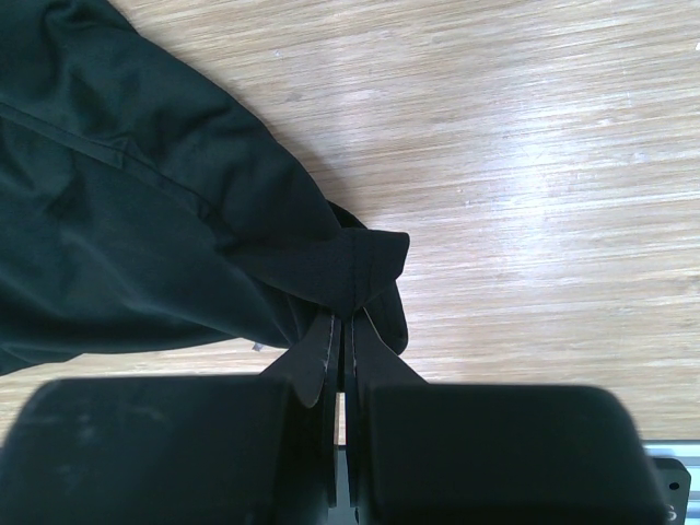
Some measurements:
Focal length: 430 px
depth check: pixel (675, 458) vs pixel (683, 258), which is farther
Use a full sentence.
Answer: Of the two, pixel (675, 458) and pixel (683, 258), the farther is pixel (675, 458).
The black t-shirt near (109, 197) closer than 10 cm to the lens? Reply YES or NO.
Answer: NO
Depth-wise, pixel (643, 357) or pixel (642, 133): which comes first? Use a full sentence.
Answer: Of pixel (642, 133) and pixel (643, 357), the one nearer the lens is pixel (642, 133).
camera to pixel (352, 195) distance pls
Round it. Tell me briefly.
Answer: Pixel (352, 195) sits 25 cm from the camera.
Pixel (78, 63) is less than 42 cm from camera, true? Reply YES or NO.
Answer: YES
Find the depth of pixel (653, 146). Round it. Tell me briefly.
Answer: The scene depth at pixel (653, 146) is 22 cm.
